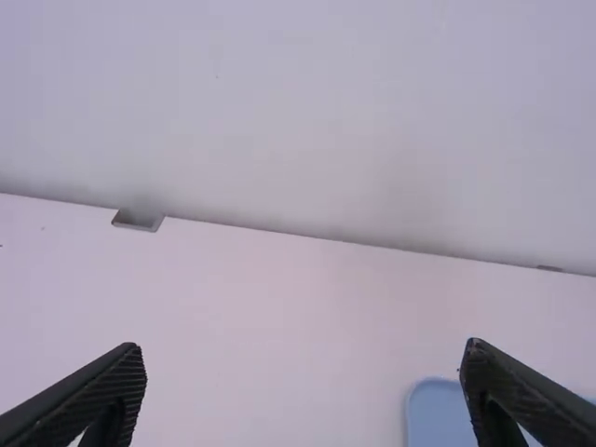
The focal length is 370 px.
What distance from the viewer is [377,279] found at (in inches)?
18.36

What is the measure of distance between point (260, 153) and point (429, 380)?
1.038 feet

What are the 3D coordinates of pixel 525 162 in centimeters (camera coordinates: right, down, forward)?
(26.1, -7.5, 41.8)

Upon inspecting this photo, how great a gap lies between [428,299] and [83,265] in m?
0.425

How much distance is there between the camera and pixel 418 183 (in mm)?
455

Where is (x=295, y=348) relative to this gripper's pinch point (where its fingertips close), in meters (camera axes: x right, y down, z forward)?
(-0.004, 0.094, 0.295)

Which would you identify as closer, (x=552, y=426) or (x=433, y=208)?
(x=552, y=426)

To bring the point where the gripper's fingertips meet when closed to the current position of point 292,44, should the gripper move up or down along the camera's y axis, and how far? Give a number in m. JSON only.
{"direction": "up", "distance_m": 0.218}

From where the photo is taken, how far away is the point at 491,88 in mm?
369

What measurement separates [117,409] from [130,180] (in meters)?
0.474

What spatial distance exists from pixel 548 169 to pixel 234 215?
400 mm

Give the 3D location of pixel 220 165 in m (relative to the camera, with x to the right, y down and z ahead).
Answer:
(-0.102, -0.081, 0.471)

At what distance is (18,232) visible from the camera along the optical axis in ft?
1.531

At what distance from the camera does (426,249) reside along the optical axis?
1.722 feet

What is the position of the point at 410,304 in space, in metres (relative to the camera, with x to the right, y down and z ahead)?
(0.135, 0.093, 0.445)

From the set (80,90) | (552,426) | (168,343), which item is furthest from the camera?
(80,90)

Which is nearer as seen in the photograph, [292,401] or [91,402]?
[91,402]

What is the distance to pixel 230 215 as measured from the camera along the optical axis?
52.5 cm

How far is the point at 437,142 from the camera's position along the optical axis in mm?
416

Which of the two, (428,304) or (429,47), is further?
(428,304)

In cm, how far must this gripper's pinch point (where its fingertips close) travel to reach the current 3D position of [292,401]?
28.9

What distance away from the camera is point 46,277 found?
423 millimetres

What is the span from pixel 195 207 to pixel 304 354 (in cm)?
26.2

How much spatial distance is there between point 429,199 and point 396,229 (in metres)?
0.064

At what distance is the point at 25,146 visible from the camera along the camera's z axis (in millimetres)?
485

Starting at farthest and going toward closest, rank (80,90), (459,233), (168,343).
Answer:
(459,233) → (80,90) → (168,343)

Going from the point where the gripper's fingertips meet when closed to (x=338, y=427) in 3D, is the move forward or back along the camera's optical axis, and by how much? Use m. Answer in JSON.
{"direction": "forward", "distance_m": 0.244}
